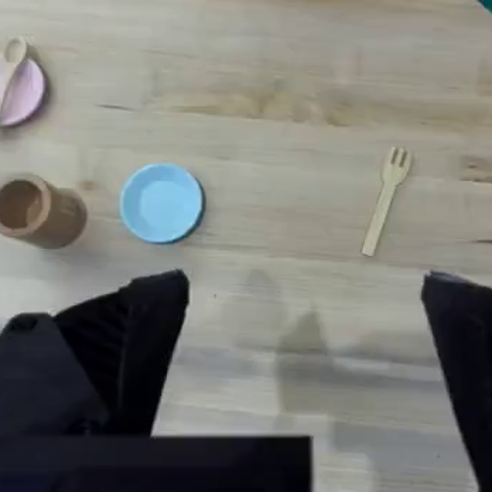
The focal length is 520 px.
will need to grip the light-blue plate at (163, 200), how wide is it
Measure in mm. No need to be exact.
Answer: approx. 79 mm
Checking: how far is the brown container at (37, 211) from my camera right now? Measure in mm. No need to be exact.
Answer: approx. 481 mm
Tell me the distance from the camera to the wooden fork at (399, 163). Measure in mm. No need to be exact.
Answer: approx. 503 mm
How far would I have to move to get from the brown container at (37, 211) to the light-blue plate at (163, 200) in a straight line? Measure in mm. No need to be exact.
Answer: approx. 114 mm
